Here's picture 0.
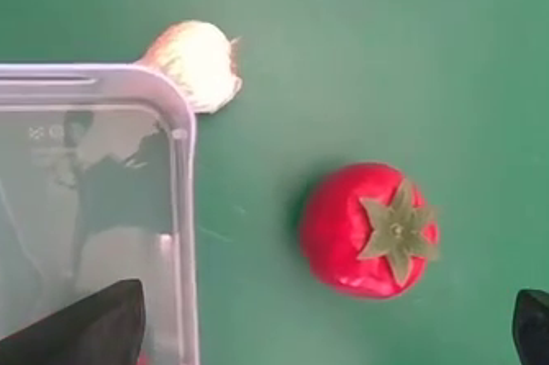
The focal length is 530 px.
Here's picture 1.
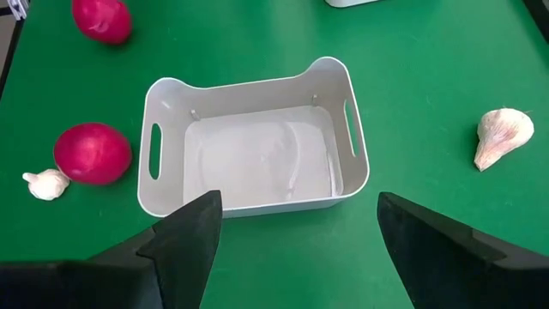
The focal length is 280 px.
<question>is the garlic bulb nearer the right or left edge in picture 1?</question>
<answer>right</answer>
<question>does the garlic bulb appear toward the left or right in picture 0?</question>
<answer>left</answer>
